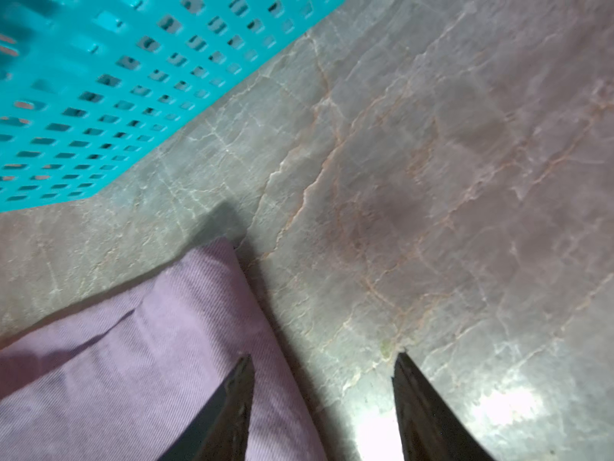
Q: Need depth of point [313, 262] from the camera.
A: 13.7 cm
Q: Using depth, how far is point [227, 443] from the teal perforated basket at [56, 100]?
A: 12.1 cm
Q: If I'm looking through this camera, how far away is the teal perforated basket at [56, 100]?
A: 9.6 cm
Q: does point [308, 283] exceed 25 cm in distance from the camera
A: no
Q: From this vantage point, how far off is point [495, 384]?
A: 10.9 cm
